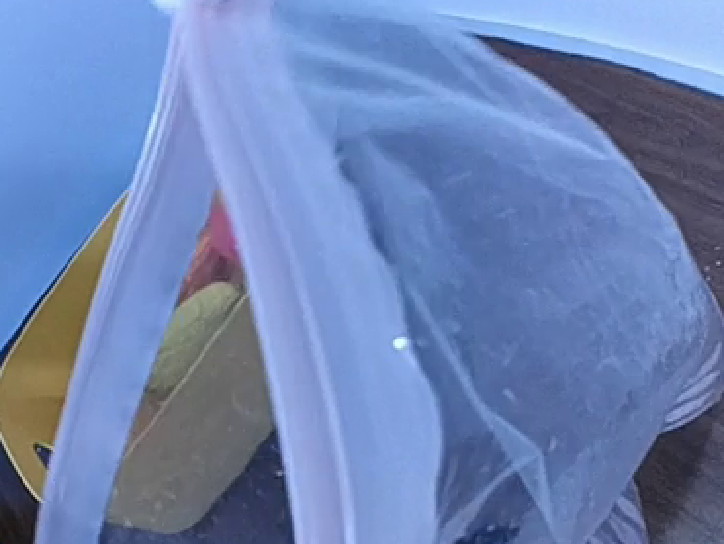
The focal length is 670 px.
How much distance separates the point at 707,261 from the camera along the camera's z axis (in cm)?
39.6

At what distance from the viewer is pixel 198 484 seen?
46.2 cm

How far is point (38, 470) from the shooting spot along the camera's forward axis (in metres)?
0.428

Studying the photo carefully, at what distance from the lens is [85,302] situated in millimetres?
543

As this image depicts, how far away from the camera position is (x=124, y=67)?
2.617 feet

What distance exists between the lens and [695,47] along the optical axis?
47.1 cm

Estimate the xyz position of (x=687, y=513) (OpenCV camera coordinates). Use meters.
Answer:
(0.184, 0.127, 0.321)

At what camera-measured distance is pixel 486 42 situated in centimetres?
61.8

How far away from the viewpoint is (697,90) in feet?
1.543

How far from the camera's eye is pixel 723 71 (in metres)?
0.466

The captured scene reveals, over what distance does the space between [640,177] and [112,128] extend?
2.141 ft

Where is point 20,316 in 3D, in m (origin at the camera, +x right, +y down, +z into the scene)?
(-0.460, 0.053, 0.815)

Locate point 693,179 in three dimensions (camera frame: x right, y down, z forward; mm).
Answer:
(237, -70, 433)
